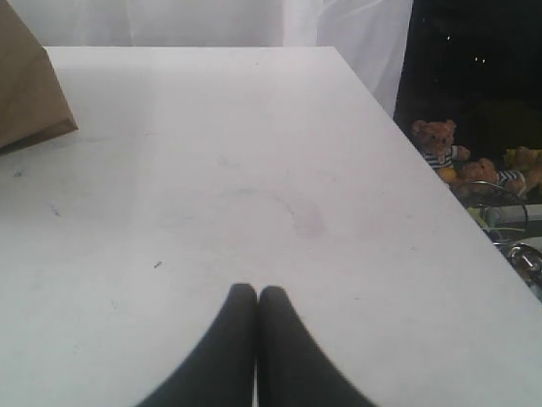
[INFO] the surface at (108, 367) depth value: 27 centimetres
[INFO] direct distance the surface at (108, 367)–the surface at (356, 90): 42 centimetres
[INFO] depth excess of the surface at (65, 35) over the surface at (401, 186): 28 centimetres
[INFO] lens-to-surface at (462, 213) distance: 39 centimetres
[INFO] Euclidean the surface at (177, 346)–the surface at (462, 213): 25 centimetres
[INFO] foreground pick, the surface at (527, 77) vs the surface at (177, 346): the surface at (177, 346)
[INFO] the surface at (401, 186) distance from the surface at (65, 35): 55 centimetres
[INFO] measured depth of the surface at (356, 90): 57 centimetres
